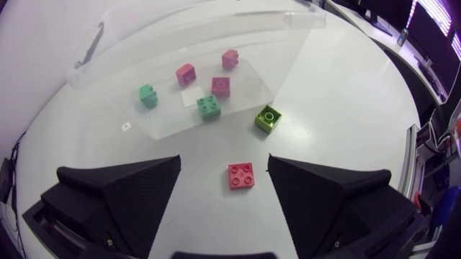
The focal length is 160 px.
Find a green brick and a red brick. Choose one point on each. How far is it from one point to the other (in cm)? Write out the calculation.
Green brick: pixel (209, 106), depth ≈ 23.1 cm
Red brick: pixel (242, 176), depth ≈ 20.1 cm
Difference across the image ≈ 10.3 cm
Depth difference = 23.1 − 20.1 = 3.0 cm
Straight-line distance = √(difference across the image² + depth difference²) = √(10.3² + 3.0²) = 10.7 cm
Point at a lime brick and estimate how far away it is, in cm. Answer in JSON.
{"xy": [268, 118], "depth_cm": 25.5}
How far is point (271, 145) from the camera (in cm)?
24.3
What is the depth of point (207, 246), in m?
0.166
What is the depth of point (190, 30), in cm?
11.2
